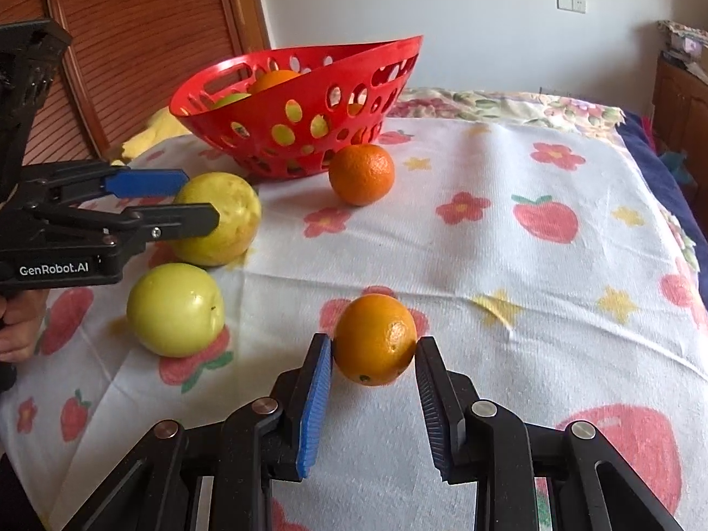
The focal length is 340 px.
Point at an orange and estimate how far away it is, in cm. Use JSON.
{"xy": [376, 334], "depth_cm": 11.3}
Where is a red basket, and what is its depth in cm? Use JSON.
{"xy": [286, 130], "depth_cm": 21.4}
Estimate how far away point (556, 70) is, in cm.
151.4
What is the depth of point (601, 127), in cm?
88.9
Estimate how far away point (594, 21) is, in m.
1.196
